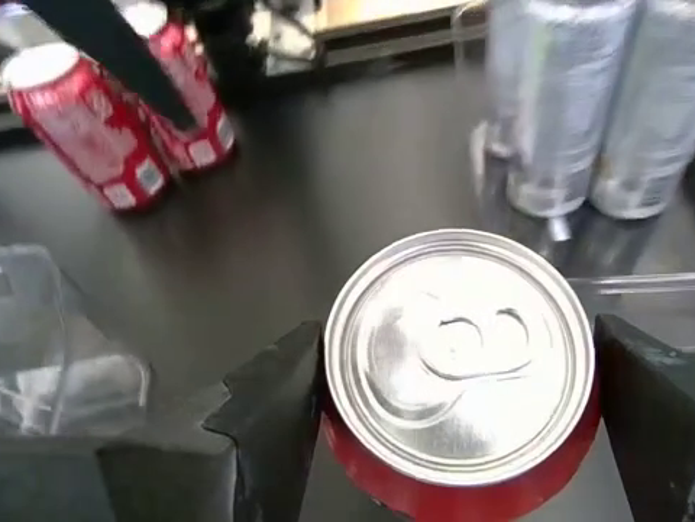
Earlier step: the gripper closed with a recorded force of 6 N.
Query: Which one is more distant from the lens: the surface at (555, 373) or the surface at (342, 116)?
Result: the surface at (342, 116)
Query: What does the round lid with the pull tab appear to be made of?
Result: The lid appears to be made of metal.
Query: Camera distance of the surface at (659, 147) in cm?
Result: 26.1 cm
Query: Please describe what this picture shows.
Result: The picture shows a red can with a silver top held between the dark jaws of a gripper above a dark surface, with other red cans, silver cans and clear plastic items around it.
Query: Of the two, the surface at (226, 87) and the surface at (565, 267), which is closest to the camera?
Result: the surface at (565, 267)
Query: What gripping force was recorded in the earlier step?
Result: The recorded gripping force was 6 N.
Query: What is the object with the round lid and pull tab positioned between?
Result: It is positioned between the two dark jaws of the gripper.
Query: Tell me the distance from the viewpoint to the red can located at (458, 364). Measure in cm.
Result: 9.1 cm
